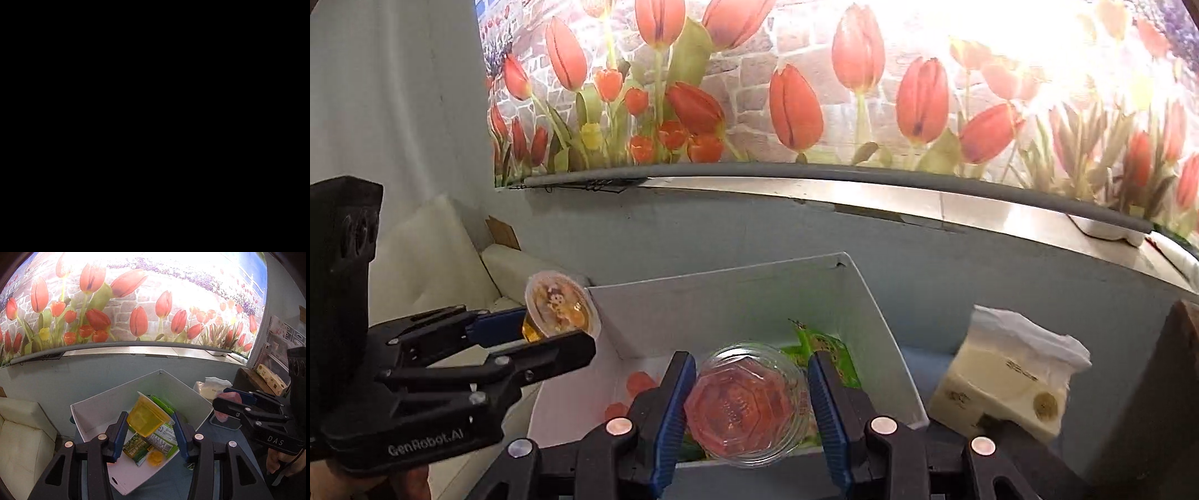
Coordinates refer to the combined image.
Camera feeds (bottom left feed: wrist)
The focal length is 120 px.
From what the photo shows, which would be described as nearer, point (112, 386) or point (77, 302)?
point (77, 302)

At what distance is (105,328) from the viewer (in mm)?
317

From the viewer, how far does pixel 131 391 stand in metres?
0.33

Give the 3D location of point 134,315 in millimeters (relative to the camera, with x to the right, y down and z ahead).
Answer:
(-53, -214, 319)

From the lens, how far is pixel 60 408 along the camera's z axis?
1.642ft

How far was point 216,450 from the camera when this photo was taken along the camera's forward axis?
67mm

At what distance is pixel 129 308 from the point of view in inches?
11.80

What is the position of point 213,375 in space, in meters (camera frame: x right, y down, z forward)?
(0.339, -0.047, 0.581)

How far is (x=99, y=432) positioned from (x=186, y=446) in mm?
292

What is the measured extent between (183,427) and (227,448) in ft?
0.14

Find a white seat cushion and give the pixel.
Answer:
(24,431)

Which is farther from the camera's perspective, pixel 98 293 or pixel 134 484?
pixel 98 293

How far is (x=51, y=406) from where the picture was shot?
0.48 m

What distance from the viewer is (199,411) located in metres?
0.31

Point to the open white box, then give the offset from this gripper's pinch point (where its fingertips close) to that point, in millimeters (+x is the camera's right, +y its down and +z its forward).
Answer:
(92,412), offset (-147, 35, 129)

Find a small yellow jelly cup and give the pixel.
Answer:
(155, 457)

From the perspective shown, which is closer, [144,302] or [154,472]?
[154,472]

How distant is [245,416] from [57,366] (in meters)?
0.57

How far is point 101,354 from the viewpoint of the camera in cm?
39.7

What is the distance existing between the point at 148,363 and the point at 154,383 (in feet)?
0.38
